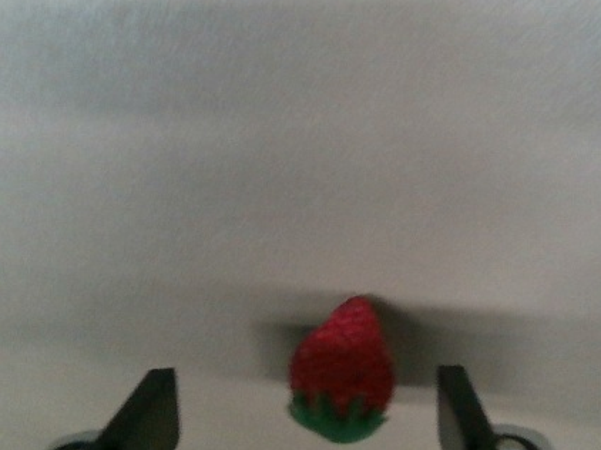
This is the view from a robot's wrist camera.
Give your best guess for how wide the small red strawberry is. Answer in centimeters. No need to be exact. 3 centimeters
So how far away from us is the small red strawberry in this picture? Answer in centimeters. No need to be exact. 15 centimeters
